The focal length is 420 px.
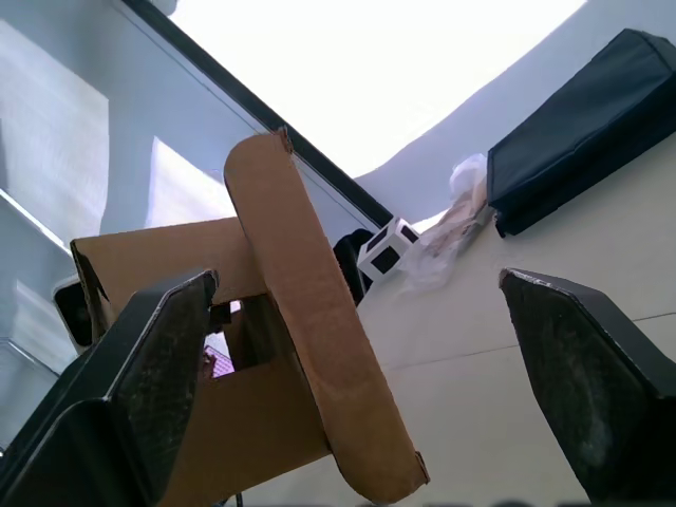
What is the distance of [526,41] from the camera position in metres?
0.686

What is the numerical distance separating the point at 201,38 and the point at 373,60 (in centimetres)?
47.5

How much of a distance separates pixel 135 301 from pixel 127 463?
2.7 cm

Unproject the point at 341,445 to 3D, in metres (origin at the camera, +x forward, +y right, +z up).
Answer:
(0.090, 0.001, -0.042)

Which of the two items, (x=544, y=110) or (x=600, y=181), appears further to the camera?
(x=544, y=110)

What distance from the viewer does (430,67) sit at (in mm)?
813

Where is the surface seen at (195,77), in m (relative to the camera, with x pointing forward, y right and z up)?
(1.053, -0.359, 0.440)

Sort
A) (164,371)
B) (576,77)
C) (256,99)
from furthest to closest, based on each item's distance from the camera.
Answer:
(256,99), (576,77), (164,371)

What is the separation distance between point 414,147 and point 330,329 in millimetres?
927

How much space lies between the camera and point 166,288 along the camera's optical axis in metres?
0.079

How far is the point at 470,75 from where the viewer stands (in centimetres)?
78.0

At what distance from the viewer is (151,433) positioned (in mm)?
66

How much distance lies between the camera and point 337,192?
1199 mm

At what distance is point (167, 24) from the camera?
3.363 feet

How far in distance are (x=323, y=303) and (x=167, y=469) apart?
45 millimetres

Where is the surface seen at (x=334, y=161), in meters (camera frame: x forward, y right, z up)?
(1.135, -0.007, 0.243)

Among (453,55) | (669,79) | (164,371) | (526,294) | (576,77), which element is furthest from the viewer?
(453,55)

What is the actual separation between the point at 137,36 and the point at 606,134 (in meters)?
1.086

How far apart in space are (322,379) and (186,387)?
29 millimetres

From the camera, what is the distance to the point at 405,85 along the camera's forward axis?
2.853 feet

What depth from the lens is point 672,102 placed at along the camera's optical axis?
0.382 meters

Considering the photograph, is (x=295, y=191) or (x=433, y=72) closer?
(x=295, y=191)

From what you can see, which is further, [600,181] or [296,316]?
[600,181]
